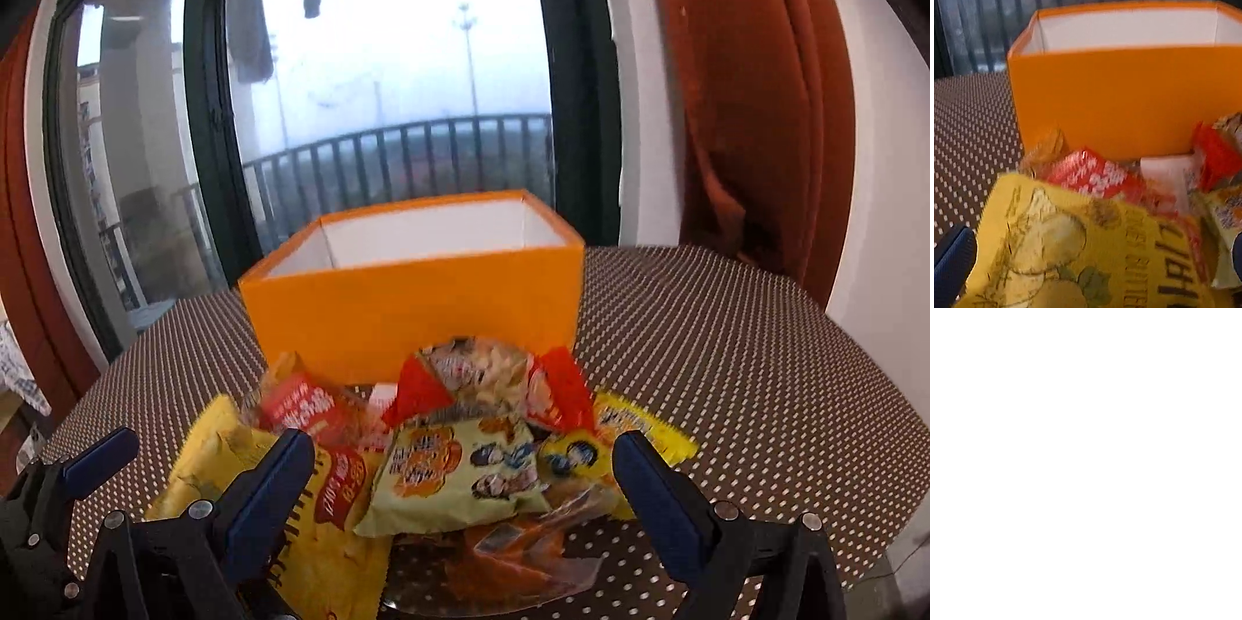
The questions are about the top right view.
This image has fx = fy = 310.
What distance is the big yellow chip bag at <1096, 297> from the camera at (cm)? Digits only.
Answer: 11.6
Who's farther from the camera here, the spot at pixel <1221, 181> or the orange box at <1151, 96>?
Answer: orange box at <1151, 96>
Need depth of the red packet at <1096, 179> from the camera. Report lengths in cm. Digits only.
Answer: 23.8
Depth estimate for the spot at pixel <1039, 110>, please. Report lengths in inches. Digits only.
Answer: 10.5
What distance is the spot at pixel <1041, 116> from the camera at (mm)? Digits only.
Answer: 270
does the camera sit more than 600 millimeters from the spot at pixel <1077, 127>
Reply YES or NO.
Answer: NO.
